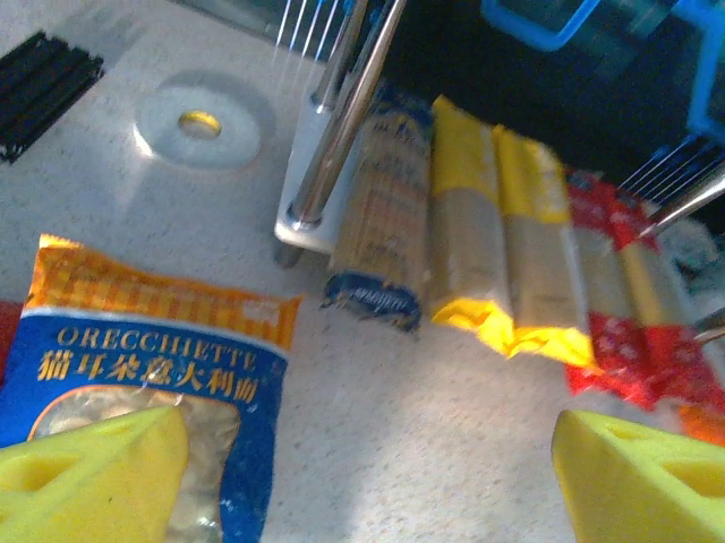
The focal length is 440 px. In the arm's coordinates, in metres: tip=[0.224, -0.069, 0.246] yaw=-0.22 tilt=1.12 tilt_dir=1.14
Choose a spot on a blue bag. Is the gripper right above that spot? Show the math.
Blue bag: at (136, 362)
Where the gripper would land: (225, 517)
Gap right in the picture ≈ -0.069 m
Gap up in the picture ≈ 0.075 m
Picture right, in the arm's axes = (cos(yaw), sin(yaw)) = (cos(-0.22), sin(-0.22)) = (0.976, -0.218)
Picture up, in the arm's axes = (-sin(yaw), cos(yaw)) = (0.218, 0.976)
Move = gap right · picture right + gap up · picture up = -0.069 · (0.976, -0.218) + 0.075 · (0.218, 0.976) = (-0.051, 0.088) m
Goal = tip + move = (0.224, -0.069) + (-0.051, 0.088) = (0.173, 0.019) m
Distance to move = √((-0.051)² + 0.088²) = 0.102 m
Lined up (within 0.02 m)? 0.102 ≥ 0.02, so no
